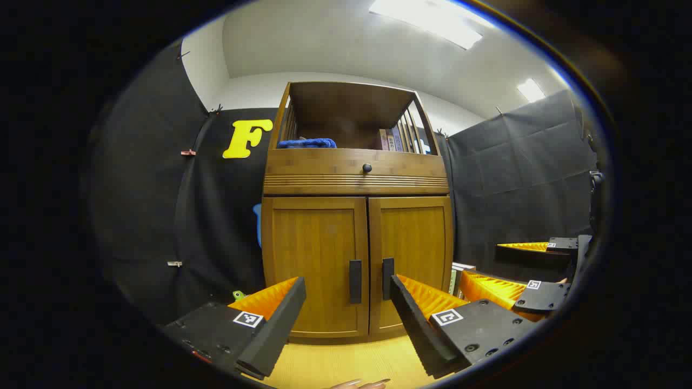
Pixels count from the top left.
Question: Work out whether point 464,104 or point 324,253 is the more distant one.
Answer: point 464,104

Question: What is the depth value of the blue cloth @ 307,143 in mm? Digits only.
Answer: 519

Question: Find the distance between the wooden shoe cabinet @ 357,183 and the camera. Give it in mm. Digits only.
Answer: 462

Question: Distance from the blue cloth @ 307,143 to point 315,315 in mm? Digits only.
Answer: 592

